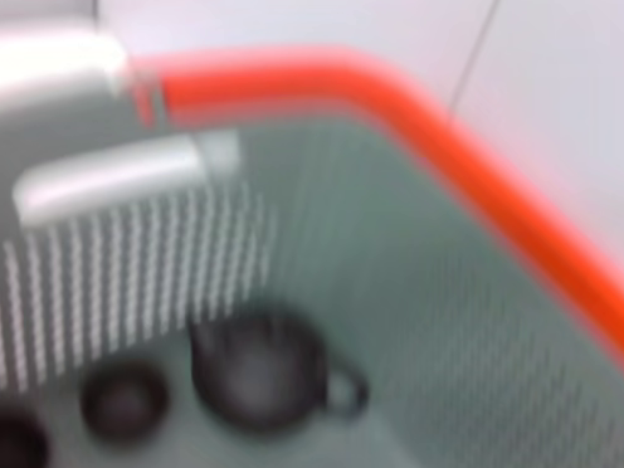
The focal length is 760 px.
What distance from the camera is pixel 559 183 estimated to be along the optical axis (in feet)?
1.116

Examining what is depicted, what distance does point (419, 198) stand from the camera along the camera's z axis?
38.1 cm

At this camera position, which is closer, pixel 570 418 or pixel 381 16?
pixel 570 418

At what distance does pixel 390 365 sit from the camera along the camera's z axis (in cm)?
44.0

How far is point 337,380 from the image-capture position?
0.461 m

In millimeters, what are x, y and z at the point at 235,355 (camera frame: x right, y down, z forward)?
(-41, 65, 414)

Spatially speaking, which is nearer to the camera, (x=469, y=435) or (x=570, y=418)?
(x=570, y=418)

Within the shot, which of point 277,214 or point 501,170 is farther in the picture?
point 277,214

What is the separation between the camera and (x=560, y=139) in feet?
1.093

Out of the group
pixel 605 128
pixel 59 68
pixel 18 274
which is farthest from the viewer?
pixel 59 68

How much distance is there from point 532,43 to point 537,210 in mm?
74

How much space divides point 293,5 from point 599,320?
0.259m

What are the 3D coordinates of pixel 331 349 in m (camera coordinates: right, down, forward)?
(0.012, 0.072, 0.475)

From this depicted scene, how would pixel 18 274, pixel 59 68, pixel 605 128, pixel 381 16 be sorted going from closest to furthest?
1. pixel 605 128
2. pixel 18 274
3. pixel 381 16
4. pixel 59 68

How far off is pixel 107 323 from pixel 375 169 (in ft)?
0.537

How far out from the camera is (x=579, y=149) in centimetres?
32.7

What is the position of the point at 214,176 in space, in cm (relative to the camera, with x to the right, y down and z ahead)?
(-4.9, -2.9, 38.7)

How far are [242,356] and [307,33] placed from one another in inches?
7.67

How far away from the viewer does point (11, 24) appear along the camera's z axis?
66.0 cm

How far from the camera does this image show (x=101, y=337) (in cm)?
41.8

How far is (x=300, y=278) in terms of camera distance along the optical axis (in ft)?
1.518

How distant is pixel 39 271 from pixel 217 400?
4.68 inches

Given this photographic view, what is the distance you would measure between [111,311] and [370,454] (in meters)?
0.169
